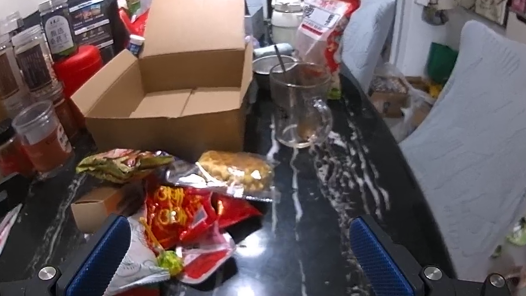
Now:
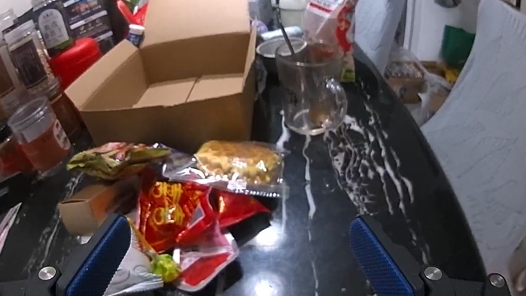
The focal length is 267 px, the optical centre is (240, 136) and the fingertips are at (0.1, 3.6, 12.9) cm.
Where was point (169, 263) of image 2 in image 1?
[174, 258]
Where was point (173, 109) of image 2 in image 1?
[176, 120]
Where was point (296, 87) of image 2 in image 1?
[286, 104]
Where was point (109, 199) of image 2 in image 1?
[118, 200]
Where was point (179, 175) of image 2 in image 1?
[182, 181]
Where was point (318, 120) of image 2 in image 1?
[305, 135]
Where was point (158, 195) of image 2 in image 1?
[163, 198]
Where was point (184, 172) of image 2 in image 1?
[187, 178]
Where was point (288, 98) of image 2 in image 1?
[279, 114]
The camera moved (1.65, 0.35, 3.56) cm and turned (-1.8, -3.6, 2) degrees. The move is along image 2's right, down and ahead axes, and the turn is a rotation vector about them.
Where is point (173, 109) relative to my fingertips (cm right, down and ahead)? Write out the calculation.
Match in image 1: (176, 120)
Lens distortion: small
Corrected for the turn = (176, 120) rotated by (1.8, 3.6, -2) degrees = (193, 114)
Disparity in x = 193 - 173 = 20 px
Pixels from centre = 193 - 240 = -47 px
Depth = (focal length × move right - pixels from centre × move ahead) / disparity = (267 × 1.65 - (-47) × 3.56) / 20 = (440.55 - (-167.32)) / 20 = 607.87 / 20 = 30.4 cm
Right of the camera ≈ -7.8 cm
Down from the camera ≈ -3.2 cm
From the fingertips = (right, down, depth) - fingertips = (-7.8, -3.2, 30.4) - (0.1, 3.6, 12.9) = (-7.9, -6.8, 17.5) cm
Between the fingers? no
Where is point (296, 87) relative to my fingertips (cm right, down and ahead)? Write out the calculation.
Match in image 1: (286, 104)
Lens distortion: small
Corrected for the turn = (286, 104) rotated by (1.8, 3.6, -2) degrees = (302, 93)
Disparity in x = 302 - 296 = 6 px, too small to triangulate
Depth by eye ≈ 30.9 cm
Right of the camera ≈ 6.7 cm
Down from the camera ≈ -5.8 cm
From the fingertips = (right, down, depth) - fingertips = (6.7, -5.8, 30.9) - (0.1, 3.6, 12.9) = (6.6, -9.4, 18.0) cm
Between the fingers? no
